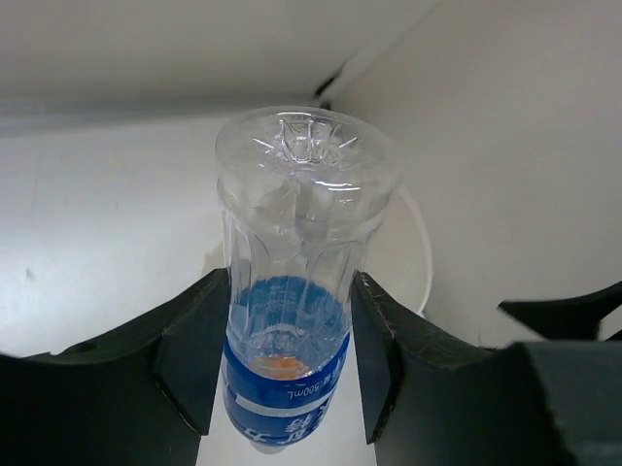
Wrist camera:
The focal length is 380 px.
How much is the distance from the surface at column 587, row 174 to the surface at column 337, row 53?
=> Roughly 476 millimeters in a straight line.
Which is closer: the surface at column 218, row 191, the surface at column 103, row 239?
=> Looks like the surface at column 103, row 239.
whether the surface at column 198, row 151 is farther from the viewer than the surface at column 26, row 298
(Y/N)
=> Y
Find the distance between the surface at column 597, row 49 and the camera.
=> About 537 millimeters.
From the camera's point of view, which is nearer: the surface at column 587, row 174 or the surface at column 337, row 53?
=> The surface at column 587, row 174 sits closer.
